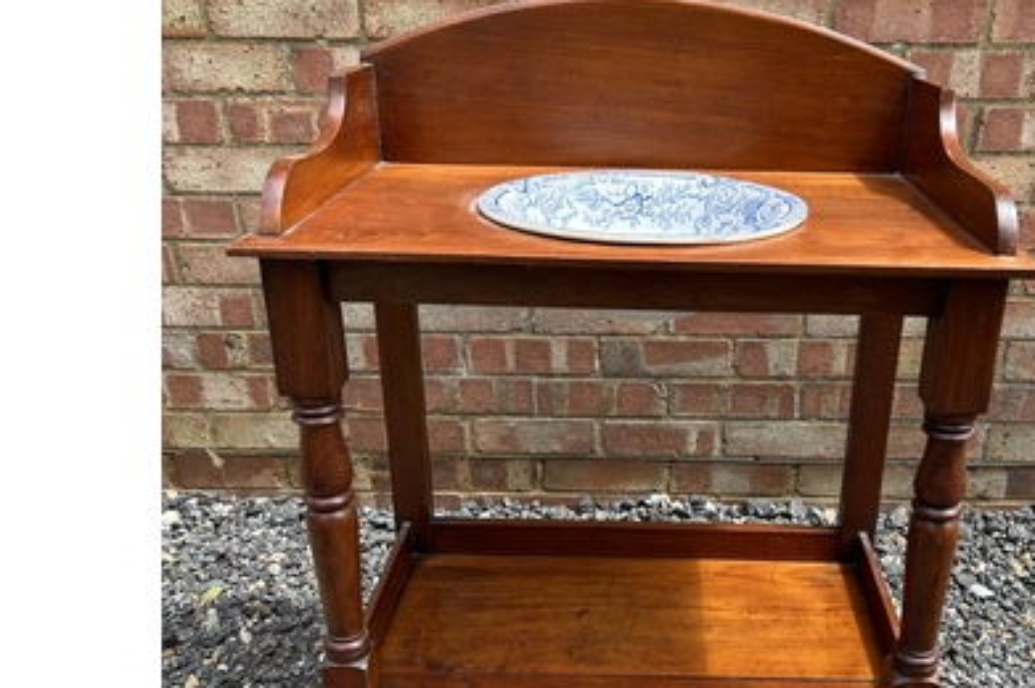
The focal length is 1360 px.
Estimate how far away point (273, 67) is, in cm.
193.4
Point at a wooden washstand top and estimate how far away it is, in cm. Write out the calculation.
Location: (639, 123)
Endpoints: (281, 162), (1004, 194)
Apparent size = √((1004 - 281)² + (194 - 162)²) = 724 px
True size ≈ 87.4 cm
Distance = focal length × true size / apparent size = 1360 × 87.4 / 724 = 164.2 cm
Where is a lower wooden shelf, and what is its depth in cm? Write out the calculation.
Location: (626, 636)
Endpoints: (371, 631), (880, 646)
Apparent size = √((880 - 371)² + (646 - 631)²) = 509 px
True size ≈ 63.2 cm
Distance = focal length × true size / apparent size = 1360 × 63.2 / 509 = 168.9 cm
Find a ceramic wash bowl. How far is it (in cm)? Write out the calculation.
Location: (641, 207)
Endpoints: (477, 202), (806, 213)
Apparent size = √((806 - 477)² + (213 - 202)²) = 329 px
True size ≈ 37.6 cm
Distance = focal length × true size / apparent size = 1360 × 37.6 / 329 = 155.4 cm
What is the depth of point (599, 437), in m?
2.17
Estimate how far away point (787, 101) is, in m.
1.66
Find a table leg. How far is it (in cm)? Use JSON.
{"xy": [329, 517], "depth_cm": 147.0}
